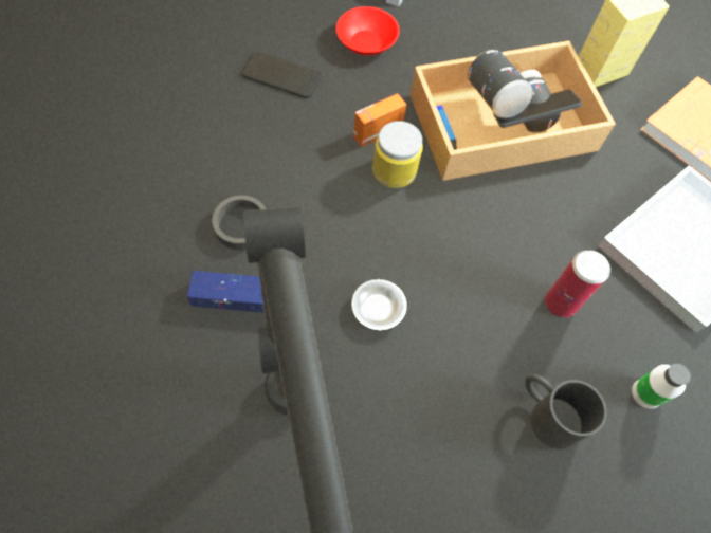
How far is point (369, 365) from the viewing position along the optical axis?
0.978 metres

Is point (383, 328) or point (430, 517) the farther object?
point (383, 328)

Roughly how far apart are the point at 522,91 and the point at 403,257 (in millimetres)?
347

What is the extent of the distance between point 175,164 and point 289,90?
0.850 feet

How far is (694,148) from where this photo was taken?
46.01 inches

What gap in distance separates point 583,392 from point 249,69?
2.708 ft

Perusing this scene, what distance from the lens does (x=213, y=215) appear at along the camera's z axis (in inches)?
41.55

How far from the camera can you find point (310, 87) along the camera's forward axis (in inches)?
47.74

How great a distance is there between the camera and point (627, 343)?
1.018 metres

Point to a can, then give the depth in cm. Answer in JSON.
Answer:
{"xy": [577, 283], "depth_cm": 93.3}

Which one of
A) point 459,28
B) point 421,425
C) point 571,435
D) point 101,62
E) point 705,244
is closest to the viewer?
point 571,435

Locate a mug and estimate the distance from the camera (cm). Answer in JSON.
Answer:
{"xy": [569, 409], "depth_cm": 96.0}

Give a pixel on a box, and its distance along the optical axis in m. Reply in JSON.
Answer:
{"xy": [377, 118], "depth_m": 1.116}

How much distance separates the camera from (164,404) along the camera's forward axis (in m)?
0.933

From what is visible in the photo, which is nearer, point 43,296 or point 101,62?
point 43,296

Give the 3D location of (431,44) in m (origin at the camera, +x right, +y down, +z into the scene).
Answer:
(0.151, -0.443, 1.290)

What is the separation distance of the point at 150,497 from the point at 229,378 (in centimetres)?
19.4

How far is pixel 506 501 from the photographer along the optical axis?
2.949 ft

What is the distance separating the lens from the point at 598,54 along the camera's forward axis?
120.8 centimetres

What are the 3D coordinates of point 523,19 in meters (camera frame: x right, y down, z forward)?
(0.345, -0.510, 1.336)
